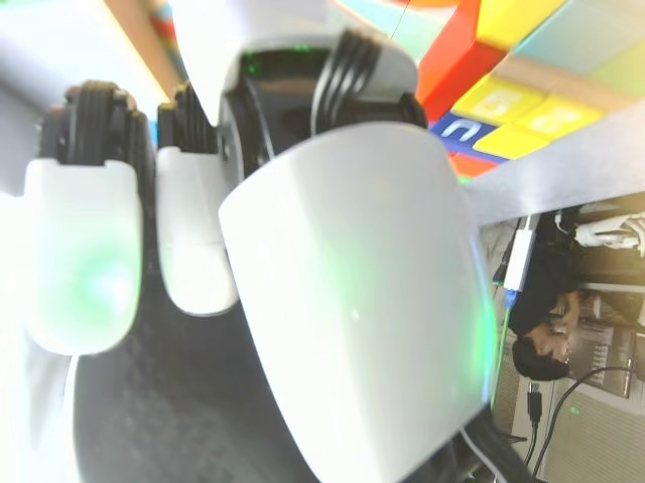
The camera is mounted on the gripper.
- what depth is pixel (565, 188) at
[A] 33.1 centimetres
[B] 15.6 centimetres
- A
- Ranking pixel (555, 89) and pixel (592, 39) by distance from the camera, which comes out farther?
[A] pixel (555, 89)
[B] pixel (592, 39)
- A
- Distance to pixel (470, 139) exceeds distance to pixel (559, 77) by how much?
[A] 8.5 centimetres
[B] 6.0 centimetres
- B
